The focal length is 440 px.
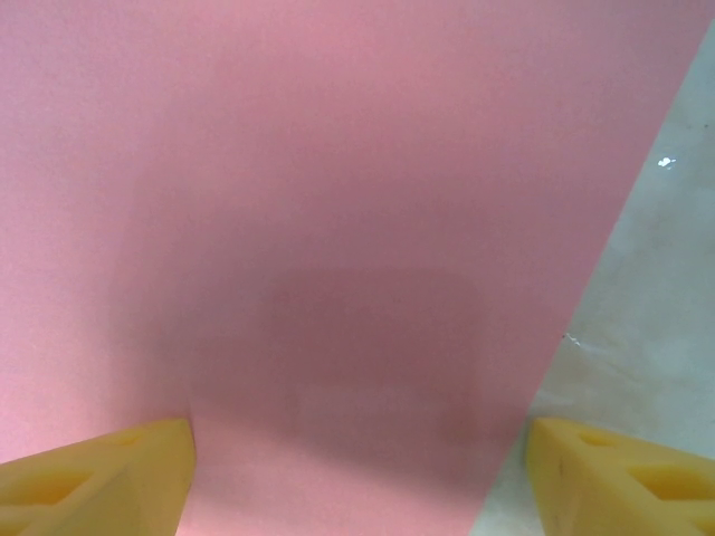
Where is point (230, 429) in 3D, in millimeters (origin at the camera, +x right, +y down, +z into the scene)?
(-27, 33, 93)

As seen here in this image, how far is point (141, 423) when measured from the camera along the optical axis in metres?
0.092

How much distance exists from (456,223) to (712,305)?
5.6cm

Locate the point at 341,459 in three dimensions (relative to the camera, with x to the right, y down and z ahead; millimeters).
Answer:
(-4, 40, 94)

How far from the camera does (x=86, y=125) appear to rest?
8.1 cm

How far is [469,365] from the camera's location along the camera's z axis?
91 millimetres

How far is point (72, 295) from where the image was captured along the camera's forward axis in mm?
87

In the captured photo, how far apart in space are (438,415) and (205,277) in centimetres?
5.6

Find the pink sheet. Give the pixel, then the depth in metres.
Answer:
(336,168), 0.083 metres

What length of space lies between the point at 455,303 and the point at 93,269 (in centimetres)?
7.2

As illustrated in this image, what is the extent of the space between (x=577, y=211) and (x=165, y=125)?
0.263 ft

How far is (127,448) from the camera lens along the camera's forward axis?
76 mm

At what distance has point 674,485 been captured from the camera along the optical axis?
0.229ft

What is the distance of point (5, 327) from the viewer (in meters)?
0.088

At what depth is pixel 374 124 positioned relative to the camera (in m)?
0.082

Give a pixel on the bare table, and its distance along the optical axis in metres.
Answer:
(648, 336), 0.090 metres
